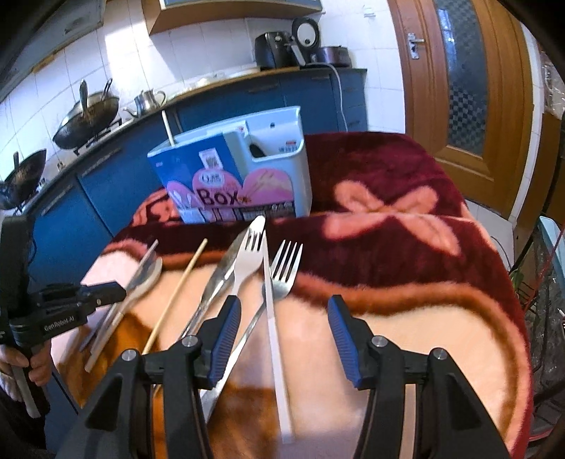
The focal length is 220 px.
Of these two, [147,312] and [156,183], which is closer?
[147,312]

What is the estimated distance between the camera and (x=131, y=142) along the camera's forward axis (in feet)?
1.606

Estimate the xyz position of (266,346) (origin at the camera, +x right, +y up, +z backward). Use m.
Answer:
(-0.012, -0.070, -0.138)

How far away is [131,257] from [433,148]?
154.6cm

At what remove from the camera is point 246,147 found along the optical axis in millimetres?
188

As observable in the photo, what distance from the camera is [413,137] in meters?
1.092

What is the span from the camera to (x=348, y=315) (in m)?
0.097

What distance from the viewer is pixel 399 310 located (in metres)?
0.133

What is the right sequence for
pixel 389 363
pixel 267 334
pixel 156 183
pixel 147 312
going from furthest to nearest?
1. pixel 156 183
2. pixel 147 312
3. pixel 267 334
4. pixel 389 363

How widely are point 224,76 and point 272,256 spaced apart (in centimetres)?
112.6

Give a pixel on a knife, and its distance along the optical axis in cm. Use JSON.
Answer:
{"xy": [219, 279], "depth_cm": 18.8}

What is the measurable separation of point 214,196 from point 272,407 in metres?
0.212

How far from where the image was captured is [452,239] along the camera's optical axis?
16.3 centimetres

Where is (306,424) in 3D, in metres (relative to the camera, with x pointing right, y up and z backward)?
(0.014, -0.105, -0.093)

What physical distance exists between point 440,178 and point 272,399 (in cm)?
32.6

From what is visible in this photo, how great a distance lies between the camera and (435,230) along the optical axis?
0.176m

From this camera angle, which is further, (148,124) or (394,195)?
(148,124)

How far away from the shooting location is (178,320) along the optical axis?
0.167m
